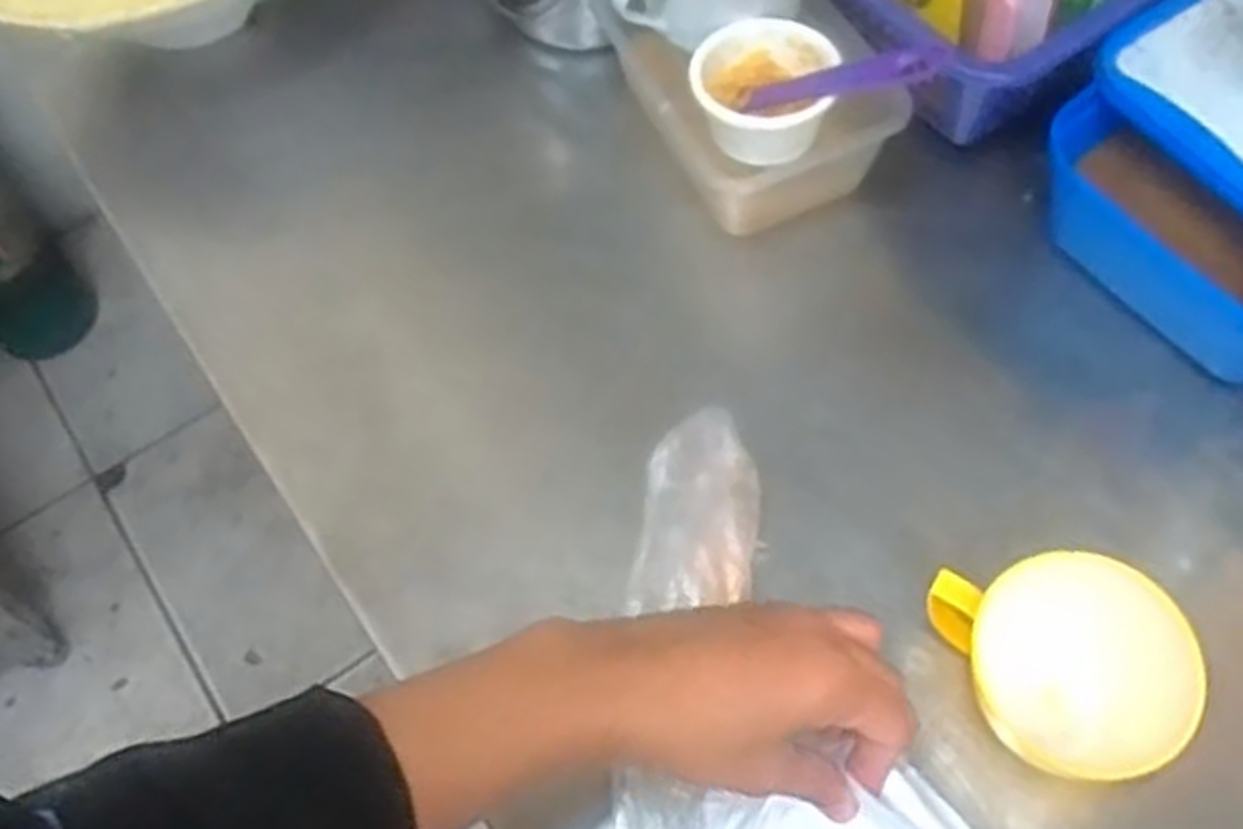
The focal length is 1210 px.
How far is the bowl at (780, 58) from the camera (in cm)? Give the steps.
Opposite edges: (689, 63), (841, 63)
Real span ≈ 7.6 cm
Span in the image = 841 − 689 = 152 px
Distance from the camera = focal length × real span / span in the image = 1210 × 7.6 / 152 = 60.5 cm
